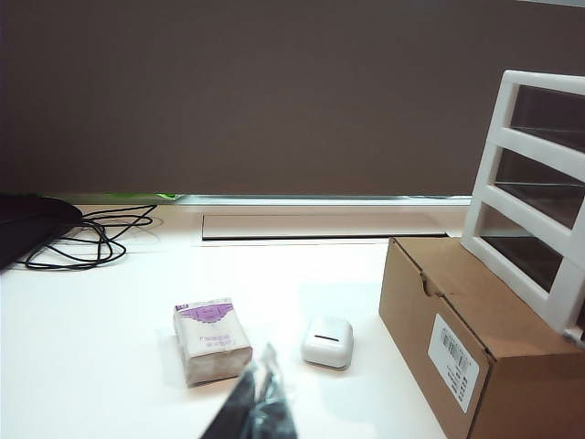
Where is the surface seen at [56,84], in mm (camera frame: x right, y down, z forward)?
(-336, -187, 575)

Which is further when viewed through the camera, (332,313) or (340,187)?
(340,187)

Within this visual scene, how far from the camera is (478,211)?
1.236 ft

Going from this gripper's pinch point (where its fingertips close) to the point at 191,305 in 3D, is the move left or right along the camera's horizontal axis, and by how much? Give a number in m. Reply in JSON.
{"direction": "left", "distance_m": 0.088}

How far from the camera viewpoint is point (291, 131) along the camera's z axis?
649 mm

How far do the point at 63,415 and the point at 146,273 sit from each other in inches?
7.80

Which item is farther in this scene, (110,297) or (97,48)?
(97,48)

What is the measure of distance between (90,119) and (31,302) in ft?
0.961

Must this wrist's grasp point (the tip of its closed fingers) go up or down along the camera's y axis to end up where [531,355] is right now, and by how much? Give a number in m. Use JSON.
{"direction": "down", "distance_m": 0.046}

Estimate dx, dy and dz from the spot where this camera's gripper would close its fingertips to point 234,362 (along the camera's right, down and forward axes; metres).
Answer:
(-0.045, 0.078, 0.246)

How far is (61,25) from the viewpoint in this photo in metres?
0.545

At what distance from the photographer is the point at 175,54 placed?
22.81 inches

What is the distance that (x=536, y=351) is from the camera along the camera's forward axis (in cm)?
26.3

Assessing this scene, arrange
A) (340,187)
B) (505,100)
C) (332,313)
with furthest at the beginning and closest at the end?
(340,187) → (332,313) → (505,100)

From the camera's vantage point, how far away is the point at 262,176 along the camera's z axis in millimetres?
676

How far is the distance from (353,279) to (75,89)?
0.461 m

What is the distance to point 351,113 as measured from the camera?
2.135 feet

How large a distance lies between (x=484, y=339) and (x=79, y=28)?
1.954 ft

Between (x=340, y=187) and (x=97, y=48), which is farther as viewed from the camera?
(x=340, y=187)

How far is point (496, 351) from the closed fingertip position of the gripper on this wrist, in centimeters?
21.5

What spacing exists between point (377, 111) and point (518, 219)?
1.223 feet

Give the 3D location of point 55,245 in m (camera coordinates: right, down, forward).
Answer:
(-0.309, 0.031, 0.526)

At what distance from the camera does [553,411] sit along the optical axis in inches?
11.19

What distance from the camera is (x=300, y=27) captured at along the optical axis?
58.7 cm

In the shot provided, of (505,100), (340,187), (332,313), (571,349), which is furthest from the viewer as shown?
(340,187)

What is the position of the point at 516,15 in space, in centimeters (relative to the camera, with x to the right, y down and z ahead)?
(32.3, -30.7, 62.1)

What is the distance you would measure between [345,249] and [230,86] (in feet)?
0.949
